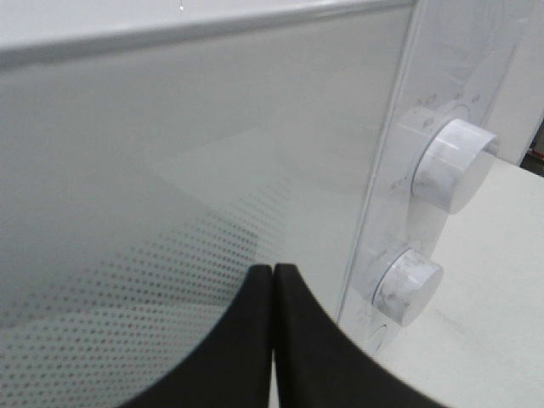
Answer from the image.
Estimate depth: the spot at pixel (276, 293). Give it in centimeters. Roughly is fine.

About 10 centimeters.

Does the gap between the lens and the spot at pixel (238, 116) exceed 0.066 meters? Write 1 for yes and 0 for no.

1

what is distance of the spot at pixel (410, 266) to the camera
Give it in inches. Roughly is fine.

Approximately 8 inches.

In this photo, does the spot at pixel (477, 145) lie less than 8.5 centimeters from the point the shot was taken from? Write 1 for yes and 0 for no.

0

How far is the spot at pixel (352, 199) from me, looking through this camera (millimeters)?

About 149 millimeters from the camera.

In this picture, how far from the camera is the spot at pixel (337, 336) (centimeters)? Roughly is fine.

Close to 8 centimeters.

